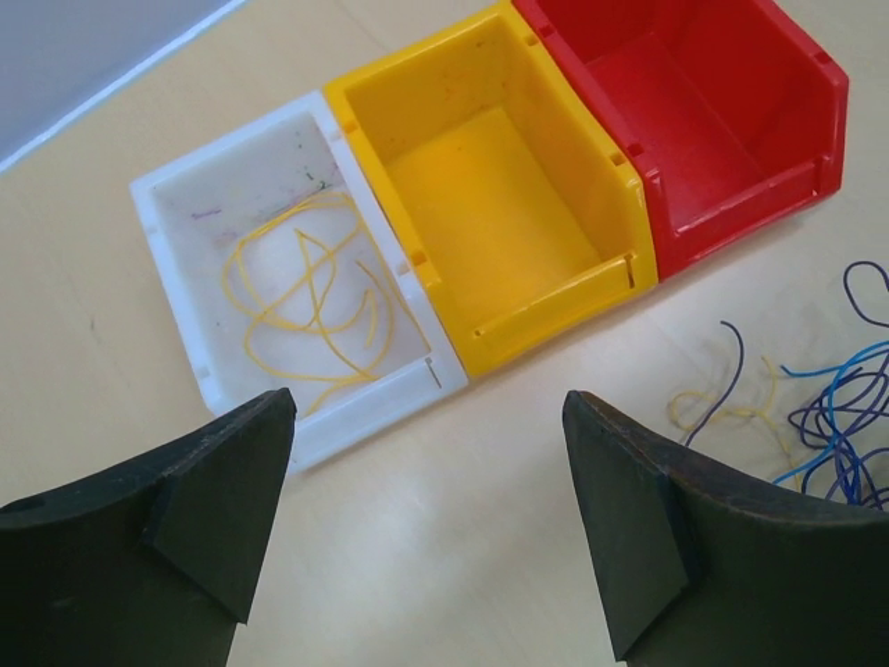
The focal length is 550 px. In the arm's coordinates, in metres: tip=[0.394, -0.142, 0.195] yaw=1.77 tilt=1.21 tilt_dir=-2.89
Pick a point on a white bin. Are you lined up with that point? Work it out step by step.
White bin: at (167, 209)
Going straight down, the gripper lands at: (477, 462)
Error right in the picture ≈ -0.169 m
Error up in the picture ≈ 0.136 m
Picture right, in the arm's axes = (cos(yaw), sin(yaw)) = (cos(1.77), sin(1.77)) = (-0.198, 0.980)
Picture up, in the arm's axes = (-sin(yaw), cos(yaw)) = (-0.980, -0.198)
Move = error right * picture right + error up * picture up = -0.169 * (-0.198, 0.980) + 0.136 * (-0.980, -0.198) = (-0.100, -0.193) m
New position = tip + move = (0.394, -0.142) + (-0.100, -0.193) = (0.294, -0.335) m
Distance to move = sqrt((-0.100)^2 + (-0.193)^2) = 0.217 m
Lined up (within 0.02 m)? 0.217 >= 0.02, so no
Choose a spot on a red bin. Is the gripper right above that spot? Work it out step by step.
Red bin: at (820, 110)
Going straight down, the gripper lands at: (477, 462)
Error right in the picture ≈ 0.193 m
Error up in the picture ≈ 0.175 m
Picture right, in the arm's axes = (cos(yaw), sin(yaw)) = (cos(1.77), sin(1.77)) = (-0.198, 0.980)
Picture up, in the arm's axes = (-sin(yaw), cos(yaw)) = (-0.980, -0.198)
Move = error right * picture right + error up * picture up = 0.193 * (-0.198, 0.980) + 0.175 * (-0.980, -0.198) = (-0.210, 0.154) m
New position = tip + move = (0.394, -0.142) + (-0.210, 0.154) = (0.184, 0.012) m
Distance to move = sqrt((-0.210)^2 + 0.154^2) = 0.260 m
Lined up (within 0.02 m)? 0.260 >= 0.02, so no
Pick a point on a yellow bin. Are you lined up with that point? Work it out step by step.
Yellow bin: at (618, 209)
Going straight down, the gripper lands at: (477, 462)
Error right in the picture ≈ 0.082 m
Error up in the picture ≈ 0.123 m
Picture right, in the arm's axes = (cos(yaw), sin(yaw)) = (cos(1.77), sin(1.77)) = (-0.198, 0.980)
Picture up, in the arm's axes = (-sin(yaw), cos(yaw)) = (-0.980, -0.198)
Move = error right * picture right + error up * picture up = 0.082 * (-0.198, 0.980) + 0.123 * (-0.980, -0.198) = (-0.137, 0.056) m
New position = tip + move = (0.394, -0.142) + (-0.137, 0.056) = (0.257, -0.086) m
Distance to move = sqrt((-0.137)^2 + 0.056^2) = 0.148 m
Lined up (within 0.02 m)? 0.148 >= 0.02, so no
